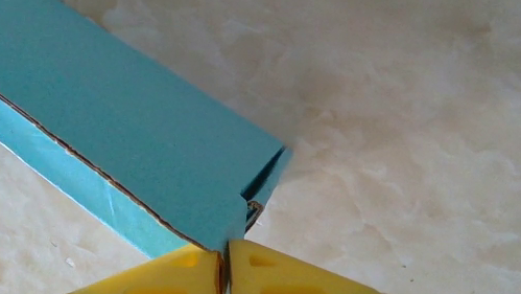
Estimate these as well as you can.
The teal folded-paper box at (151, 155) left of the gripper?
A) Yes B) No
A)
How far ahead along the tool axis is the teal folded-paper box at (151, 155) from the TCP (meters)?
0.021 meters
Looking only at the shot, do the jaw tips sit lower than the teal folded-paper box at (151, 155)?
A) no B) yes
B)
